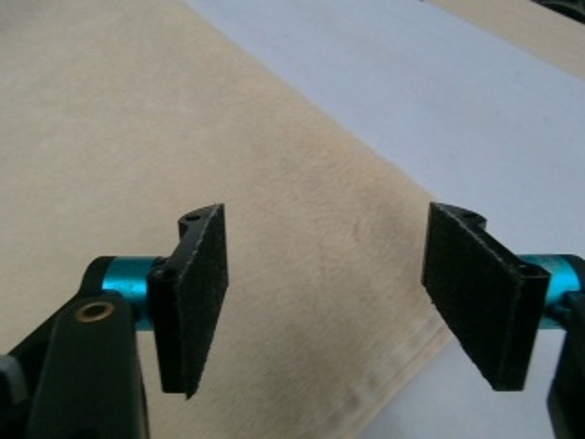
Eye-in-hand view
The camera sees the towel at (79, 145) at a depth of 22 cm.
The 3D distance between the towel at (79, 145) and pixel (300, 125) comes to 12 cm.
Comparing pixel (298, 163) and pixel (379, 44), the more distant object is pixel (379, 44).
